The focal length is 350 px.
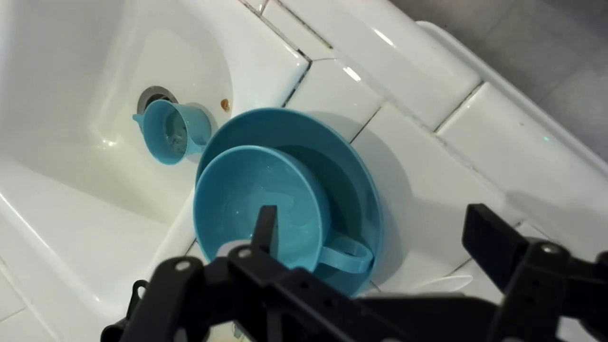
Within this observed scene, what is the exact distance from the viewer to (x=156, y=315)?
0.087 metres

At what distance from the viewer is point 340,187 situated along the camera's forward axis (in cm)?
23.9

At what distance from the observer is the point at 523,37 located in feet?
3.002

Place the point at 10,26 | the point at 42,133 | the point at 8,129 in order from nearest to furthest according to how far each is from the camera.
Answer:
the point at 10,26
the point at 8,129
the point at 42,133

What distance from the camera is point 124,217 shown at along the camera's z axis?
583 millimetres

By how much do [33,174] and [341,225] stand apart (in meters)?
0.573

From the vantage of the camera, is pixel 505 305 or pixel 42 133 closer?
pixel 505 305

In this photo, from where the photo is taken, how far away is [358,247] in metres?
0.224

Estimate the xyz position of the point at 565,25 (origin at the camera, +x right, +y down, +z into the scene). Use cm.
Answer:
(64.9, -36.8, 87.3)

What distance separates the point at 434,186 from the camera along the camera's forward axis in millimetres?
229

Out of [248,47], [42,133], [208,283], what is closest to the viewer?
[208,283]

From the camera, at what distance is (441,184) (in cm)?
22.6

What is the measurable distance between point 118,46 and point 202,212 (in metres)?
0.487

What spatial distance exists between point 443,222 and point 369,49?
12.4 centimetres

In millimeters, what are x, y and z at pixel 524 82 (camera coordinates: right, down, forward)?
(585, -242, 936)

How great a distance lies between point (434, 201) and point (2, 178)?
63.5 centimetres

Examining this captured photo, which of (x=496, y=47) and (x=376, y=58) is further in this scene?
(x=496, y=47)

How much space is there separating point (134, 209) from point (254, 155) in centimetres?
46.1

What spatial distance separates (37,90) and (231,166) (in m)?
0.503

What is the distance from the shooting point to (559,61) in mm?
894

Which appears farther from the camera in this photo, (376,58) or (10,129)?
(10,129)

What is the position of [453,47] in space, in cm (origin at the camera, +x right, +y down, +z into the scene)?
(9.5, -8.1, 22.5)

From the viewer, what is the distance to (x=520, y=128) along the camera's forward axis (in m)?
0.199
